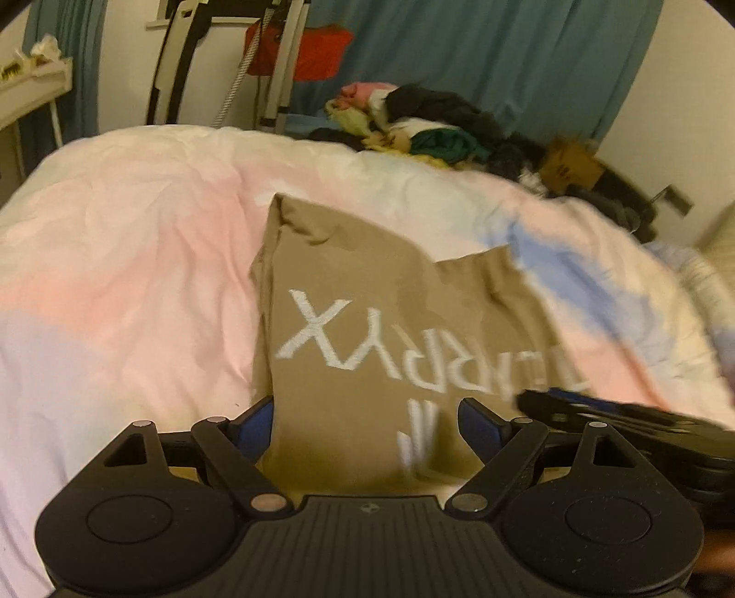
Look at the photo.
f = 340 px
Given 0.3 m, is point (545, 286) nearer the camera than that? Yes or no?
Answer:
no
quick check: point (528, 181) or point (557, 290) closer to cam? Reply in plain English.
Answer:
That's point (557, 290).
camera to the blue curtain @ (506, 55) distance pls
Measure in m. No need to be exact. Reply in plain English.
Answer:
Its depth is about 1.13 m.
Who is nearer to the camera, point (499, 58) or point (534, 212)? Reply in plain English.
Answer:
Looks like point (534, 212).
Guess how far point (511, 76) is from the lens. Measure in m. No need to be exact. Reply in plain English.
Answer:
It's about 1.21 m away.
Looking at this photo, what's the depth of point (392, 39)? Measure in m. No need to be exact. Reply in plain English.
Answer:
That's 1.08 m.
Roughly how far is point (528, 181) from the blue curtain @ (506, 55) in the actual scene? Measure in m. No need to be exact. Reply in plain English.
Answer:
About 0.63 m, straight-line.
